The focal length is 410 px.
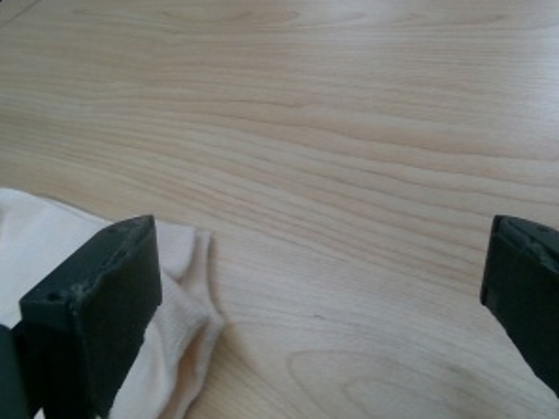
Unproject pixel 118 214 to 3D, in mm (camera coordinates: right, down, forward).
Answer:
(-84, 3, 215)

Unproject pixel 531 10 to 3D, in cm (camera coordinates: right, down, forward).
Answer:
(14.4, -11.4, 23.1)

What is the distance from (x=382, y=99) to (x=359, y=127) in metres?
0.024

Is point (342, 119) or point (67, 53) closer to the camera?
point (342, 119)

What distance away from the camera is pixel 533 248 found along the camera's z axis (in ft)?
0.246

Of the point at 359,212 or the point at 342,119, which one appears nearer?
the point at 359,212

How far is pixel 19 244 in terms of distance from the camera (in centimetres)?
21.6

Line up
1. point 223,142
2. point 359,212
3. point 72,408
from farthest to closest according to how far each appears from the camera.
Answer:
point 223,142 > point 359,212 > point 72,408

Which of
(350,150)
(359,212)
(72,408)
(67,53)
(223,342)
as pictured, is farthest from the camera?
(67,53)

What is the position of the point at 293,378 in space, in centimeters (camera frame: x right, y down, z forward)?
(0.5, 5.8, 14.0)

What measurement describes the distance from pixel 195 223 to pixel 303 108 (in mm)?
88

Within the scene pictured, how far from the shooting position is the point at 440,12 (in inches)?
9.94

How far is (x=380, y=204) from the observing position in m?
0.175

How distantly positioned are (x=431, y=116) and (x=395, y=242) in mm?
75

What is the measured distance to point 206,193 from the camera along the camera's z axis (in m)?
0.207

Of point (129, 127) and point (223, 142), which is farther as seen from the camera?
point (129, 127)

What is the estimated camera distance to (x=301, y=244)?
17.3 centimetres

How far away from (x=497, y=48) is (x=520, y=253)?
7.30 inches

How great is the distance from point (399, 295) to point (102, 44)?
1.076ft

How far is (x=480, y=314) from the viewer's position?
13.7 centimetres

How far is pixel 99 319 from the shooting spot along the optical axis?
68 millimetres

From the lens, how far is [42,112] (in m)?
0.304

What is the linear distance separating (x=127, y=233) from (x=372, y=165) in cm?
13.1
